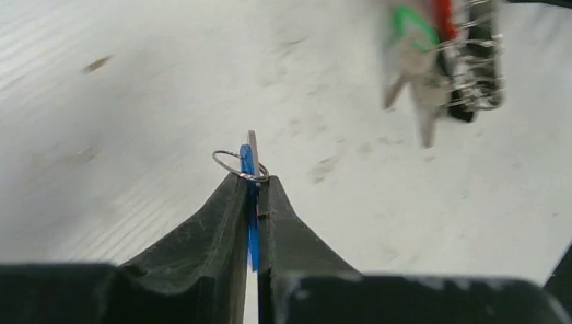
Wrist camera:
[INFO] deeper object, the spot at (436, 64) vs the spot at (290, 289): The spot at (436, 64).
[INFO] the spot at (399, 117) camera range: 32 centimeters.
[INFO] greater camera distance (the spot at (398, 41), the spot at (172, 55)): The spot at (398, 41).
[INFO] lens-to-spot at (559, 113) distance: 42 centimeters.
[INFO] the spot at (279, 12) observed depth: 26 centimeters.
